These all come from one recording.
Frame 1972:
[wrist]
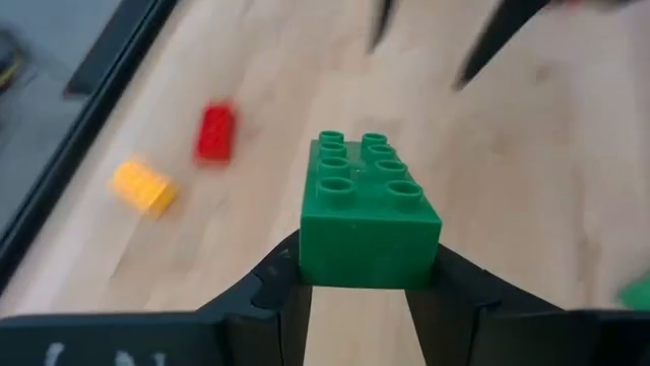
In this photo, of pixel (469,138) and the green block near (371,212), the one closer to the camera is the green block near (371,212).
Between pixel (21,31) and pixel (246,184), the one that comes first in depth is pixel (246,184).
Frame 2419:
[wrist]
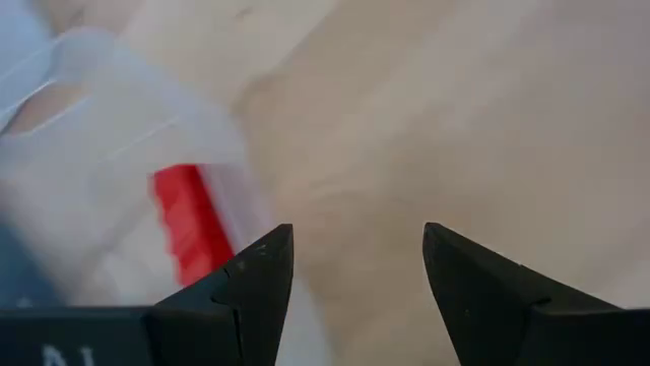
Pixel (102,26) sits 219 millimeters from the camera.
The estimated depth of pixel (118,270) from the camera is 226 millimeters.
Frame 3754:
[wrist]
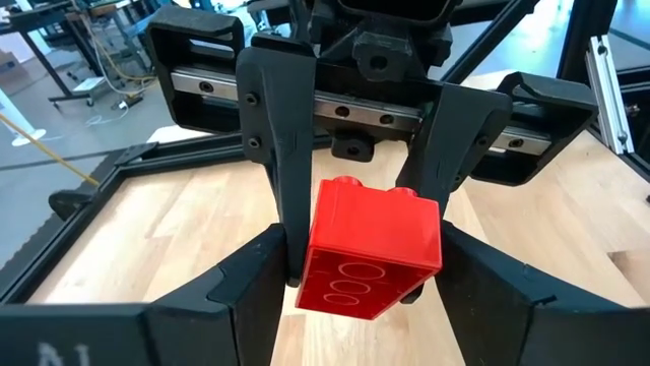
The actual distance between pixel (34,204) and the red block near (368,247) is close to 2968 millimeters.
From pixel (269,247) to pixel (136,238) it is 440 millimeters.
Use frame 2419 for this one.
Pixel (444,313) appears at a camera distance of 91 millimeters.
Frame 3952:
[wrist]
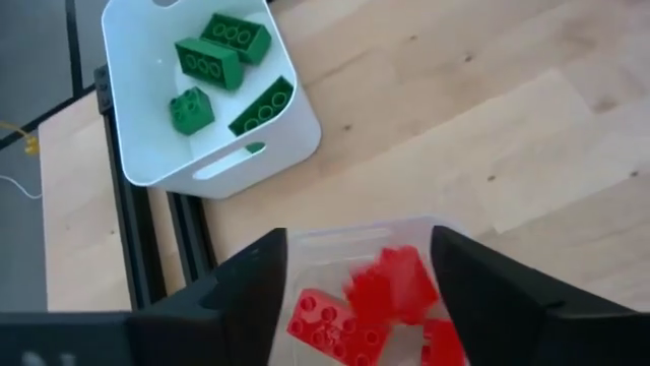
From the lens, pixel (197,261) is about 278 millimeters away.
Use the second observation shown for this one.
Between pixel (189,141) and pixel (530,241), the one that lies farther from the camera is pixel (189,141).
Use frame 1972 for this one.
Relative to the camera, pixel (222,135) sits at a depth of 325 millimeters.
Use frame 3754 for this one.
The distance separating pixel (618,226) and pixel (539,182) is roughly 86 millimeters.
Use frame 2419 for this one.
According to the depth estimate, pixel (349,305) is 198 millimeters from the camera.
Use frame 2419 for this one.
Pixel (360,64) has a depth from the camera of 189 millimeters.
